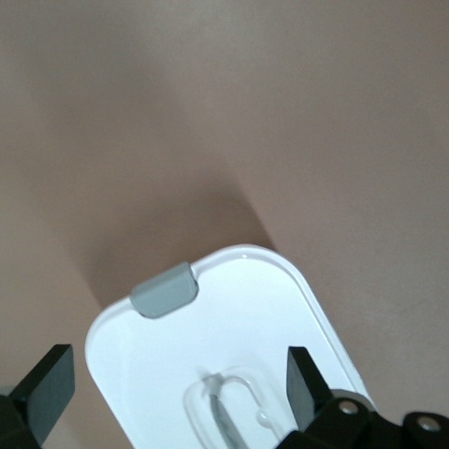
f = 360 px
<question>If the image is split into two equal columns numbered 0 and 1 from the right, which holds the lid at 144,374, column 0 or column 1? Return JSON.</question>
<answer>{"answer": "column 1"}</answer>
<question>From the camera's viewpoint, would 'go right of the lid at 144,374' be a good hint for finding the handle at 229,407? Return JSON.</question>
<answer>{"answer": "yes"}</answer>
